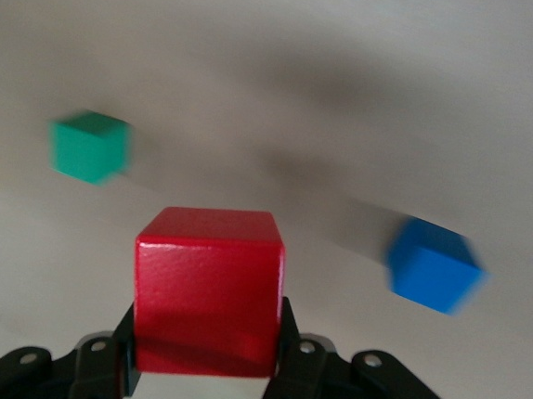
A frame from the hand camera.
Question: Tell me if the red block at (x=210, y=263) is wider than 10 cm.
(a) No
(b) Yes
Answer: a

